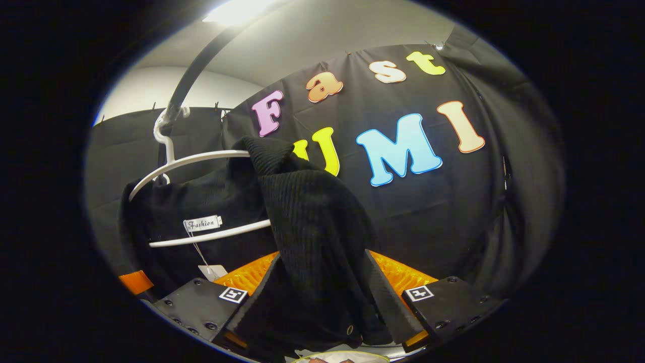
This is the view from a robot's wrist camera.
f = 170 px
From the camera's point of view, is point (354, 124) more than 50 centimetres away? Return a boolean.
True
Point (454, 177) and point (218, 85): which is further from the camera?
Point (218, 85)
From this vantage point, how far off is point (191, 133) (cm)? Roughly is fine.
Approximately 93 centimetres
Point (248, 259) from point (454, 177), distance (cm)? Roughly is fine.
Approximately 78 centimetres
